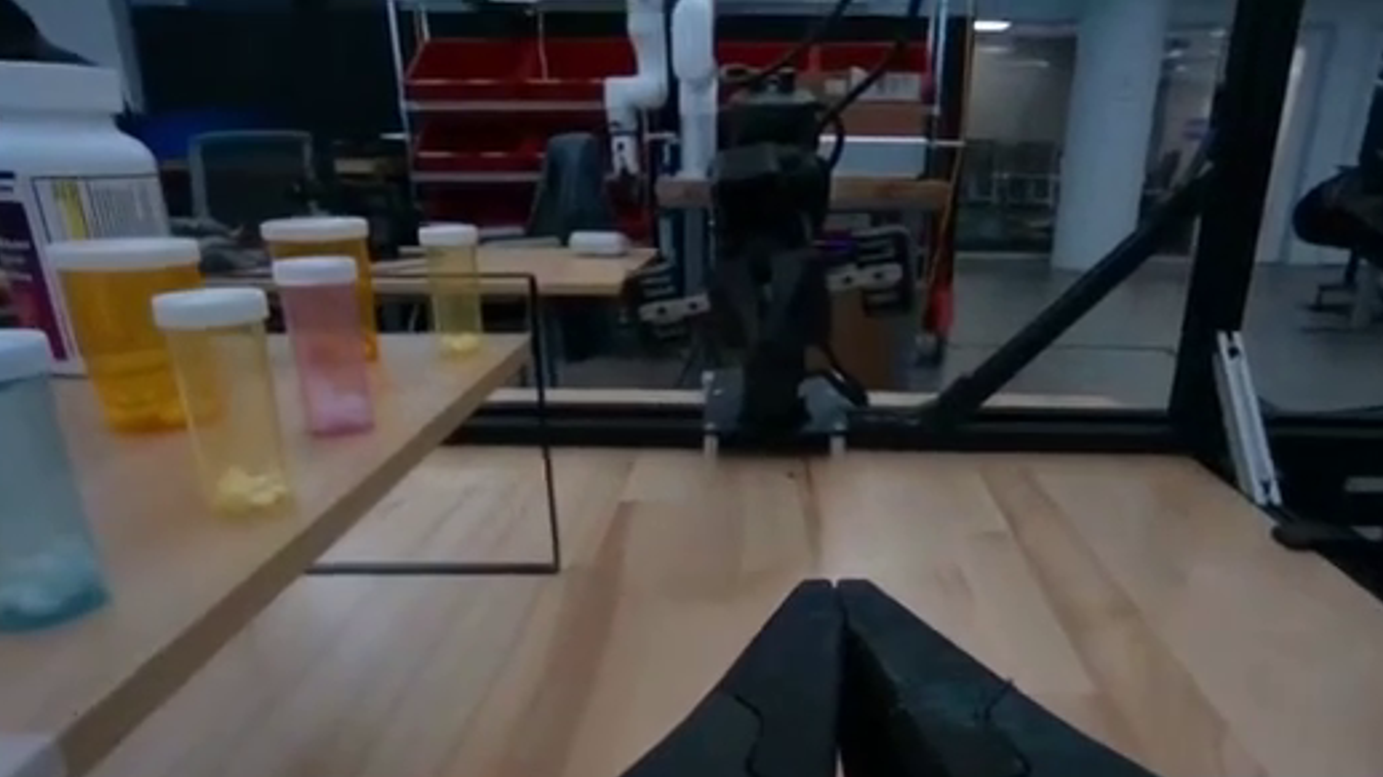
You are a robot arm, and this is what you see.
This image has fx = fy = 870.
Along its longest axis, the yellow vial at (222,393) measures 2.5 inches.
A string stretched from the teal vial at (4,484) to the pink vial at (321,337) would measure 5.2 inches.
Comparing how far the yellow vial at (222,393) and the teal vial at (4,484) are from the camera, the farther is the yellow vial.
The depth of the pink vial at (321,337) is 12.0 inches.
